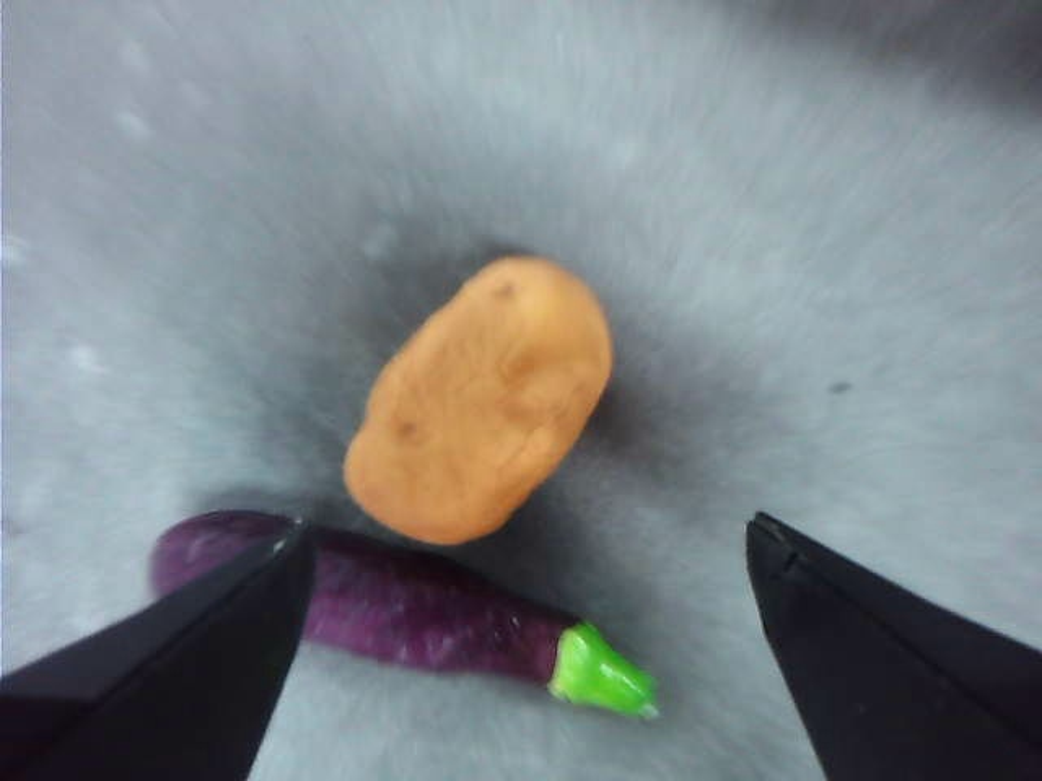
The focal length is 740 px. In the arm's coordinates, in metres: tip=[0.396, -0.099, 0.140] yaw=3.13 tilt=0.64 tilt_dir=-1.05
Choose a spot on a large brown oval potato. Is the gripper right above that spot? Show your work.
Large brown oval potato: at (482, 399)
Spot straight below the gripper: (666, 535)
Error right in the picture ≈ -0.040 m
Error up in the picture ≈ 0.039 m
Picture right, in the arm's axes = (cos(yaw), sin(yaw)) = (cos(3.13), sin(3.13)) = (-1.000, 0.012)
Picture up, in the arm's axes = (-sin(yaw), cos(yaw)) = (-0.012, -1.000)
Move = error right × picture right + error up × picture up = -0.040 × (-1.000, 0.012) + 0.039 × (-0.012, -1.000) = (0.040, -0.039) m
Target = tip + move = (0.396, -0.099) + (0.040, -0.039) = (0.436, -0.138) m
Length of the move = √(0.040² + (-0.039)²) = 0.056 m
Lined up (within 0.02 m)? 0.056 ≥ 0.02, so no
